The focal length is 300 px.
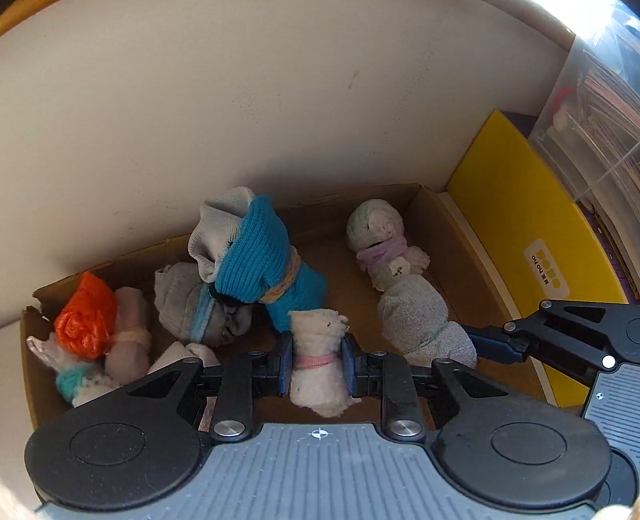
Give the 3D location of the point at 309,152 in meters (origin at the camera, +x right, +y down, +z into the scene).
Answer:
(-0.011, -0.085, 0.194)

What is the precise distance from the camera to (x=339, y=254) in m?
0.25

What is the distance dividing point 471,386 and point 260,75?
171mm

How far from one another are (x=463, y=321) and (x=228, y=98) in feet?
0.81

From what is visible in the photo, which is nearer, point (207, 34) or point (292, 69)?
point (207, 34)

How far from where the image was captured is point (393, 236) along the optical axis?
0.711 ft

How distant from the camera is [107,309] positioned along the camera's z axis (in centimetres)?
15.4

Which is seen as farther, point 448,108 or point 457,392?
point 448,108

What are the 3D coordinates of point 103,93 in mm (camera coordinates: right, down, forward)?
(-110, -91, 95)

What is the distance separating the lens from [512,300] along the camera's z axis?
10.20 inches

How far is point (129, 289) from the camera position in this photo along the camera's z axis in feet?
0.58

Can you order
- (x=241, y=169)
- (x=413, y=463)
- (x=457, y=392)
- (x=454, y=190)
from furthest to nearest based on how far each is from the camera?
(x=454, y=190)
(x=241, y=169)
(x=457, y=392)
(x=413, y=463)

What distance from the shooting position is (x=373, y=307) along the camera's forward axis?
235 millimetres

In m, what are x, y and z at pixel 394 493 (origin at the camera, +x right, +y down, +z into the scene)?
(0.013, 0.041, 0.044)

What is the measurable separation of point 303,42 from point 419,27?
0.07m

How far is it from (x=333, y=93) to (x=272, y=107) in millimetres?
39

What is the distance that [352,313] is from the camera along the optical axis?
230 mm

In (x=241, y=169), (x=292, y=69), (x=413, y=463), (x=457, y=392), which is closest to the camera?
(x=413, y=463)

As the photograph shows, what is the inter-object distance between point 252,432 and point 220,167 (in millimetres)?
163

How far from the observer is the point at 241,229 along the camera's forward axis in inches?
6.22

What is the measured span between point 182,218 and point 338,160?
4.84 inches

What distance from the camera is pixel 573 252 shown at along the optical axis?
177 mm

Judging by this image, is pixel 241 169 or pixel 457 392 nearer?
pixel 457 392
